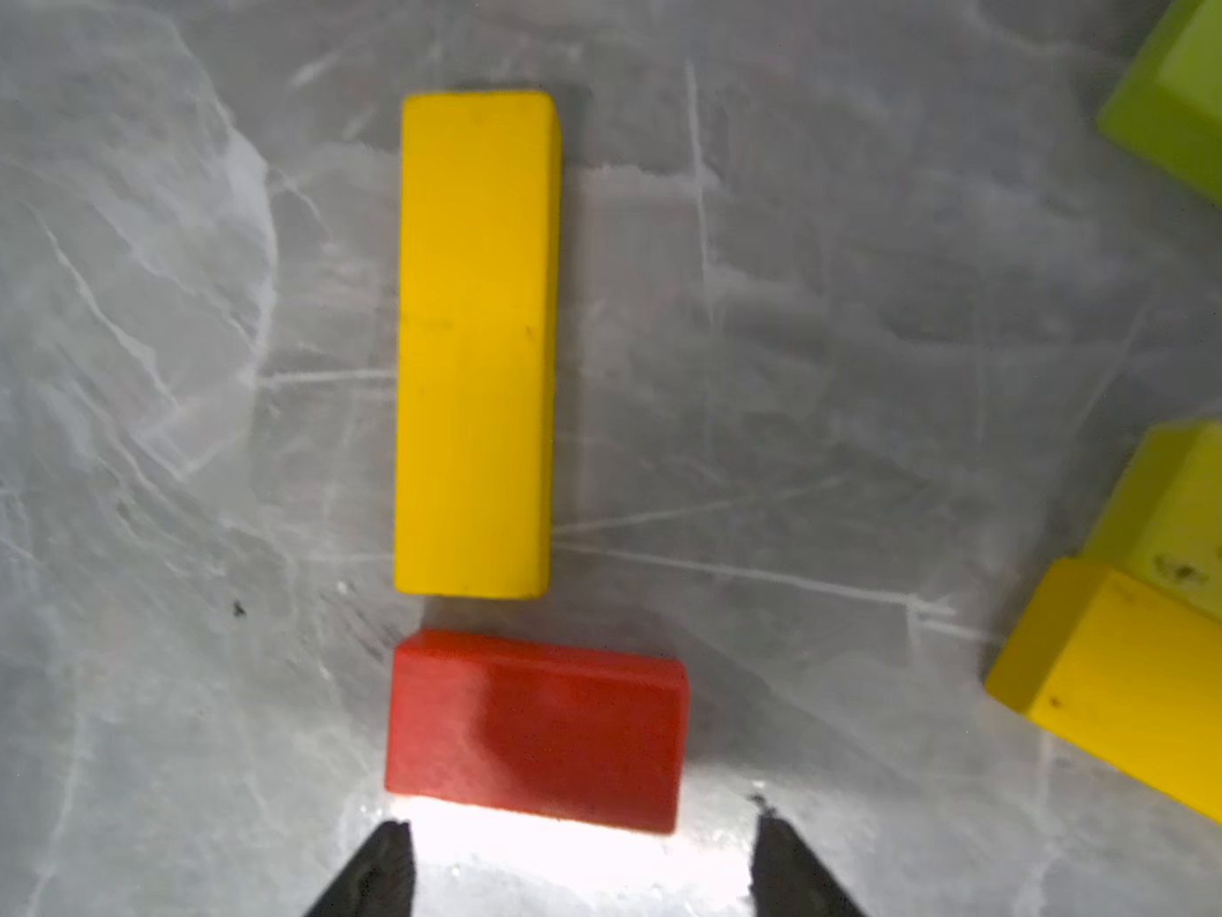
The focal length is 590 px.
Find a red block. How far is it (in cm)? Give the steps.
Position in the image: (535, 729)
Opposite edges: (390, 709), (683, 748)
Span in the image = √((683 - 390)² + (748 - 709)²) = 296 px
True span ≈ 5.8 cm
Depth = focal length · true span / span in the image = 590 · 5.8 / 296 = 11.6 cm
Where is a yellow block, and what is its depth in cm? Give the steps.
Position in the image: (482, 141)
Opposite edges: (399, 342), (553, 345)
Span in the image = √((553 - 399)² + (345 - 342)²) = 154 px
True span ≈ 3.0 cm
Depth = focal length · true span / span in the image = 590 · 3.0 / 154 = 11.5 cm
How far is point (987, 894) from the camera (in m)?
0.125
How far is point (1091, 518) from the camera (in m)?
0.119
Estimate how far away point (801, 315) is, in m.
0.123
